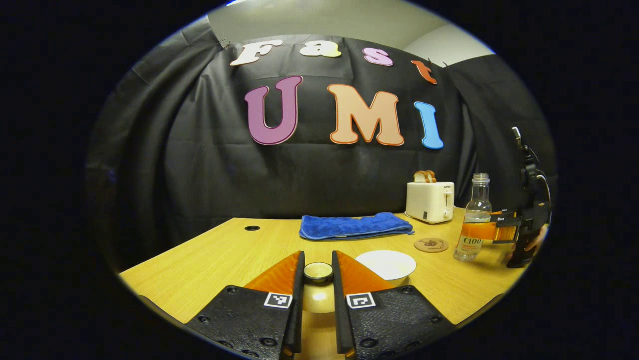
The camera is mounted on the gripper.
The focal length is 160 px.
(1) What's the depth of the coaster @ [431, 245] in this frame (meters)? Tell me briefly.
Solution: Close to 0.283m.
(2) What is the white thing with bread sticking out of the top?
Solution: It is a toaster.
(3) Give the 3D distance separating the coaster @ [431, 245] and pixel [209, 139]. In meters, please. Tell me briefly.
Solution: Estimated: 0.874m.
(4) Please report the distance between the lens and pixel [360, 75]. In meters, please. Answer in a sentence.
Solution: It's about 0.603m away.
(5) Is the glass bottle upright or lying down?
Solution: upright
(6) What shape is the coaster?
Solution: round
